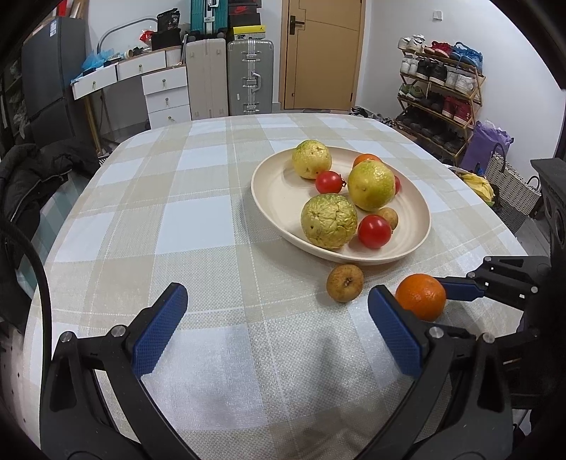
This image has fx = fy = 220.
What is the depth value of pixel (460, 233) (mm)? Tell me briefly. Pixel (460, 233) sits 232 mm from the camera.
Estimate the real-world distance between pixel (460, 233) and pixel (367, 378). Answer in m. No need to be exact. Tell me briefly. The distance of pixel (460, 233) from pixel (367, 378) is about 0.25 m.
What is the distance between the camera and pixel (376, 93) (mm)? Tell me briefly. The distance from the camera to pixel (376, 93) is 2077 mm.
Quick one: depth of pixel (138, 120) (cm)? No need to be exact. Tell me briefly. Along the camera's viewing axis, pixel (138, 120) is 174 cm out.
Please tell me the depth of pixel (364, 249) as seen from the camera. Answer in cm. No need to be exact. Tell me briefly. The depth of pixel (364, 249) is 20 cm.
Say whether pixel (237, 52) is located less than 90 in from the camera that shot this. yes
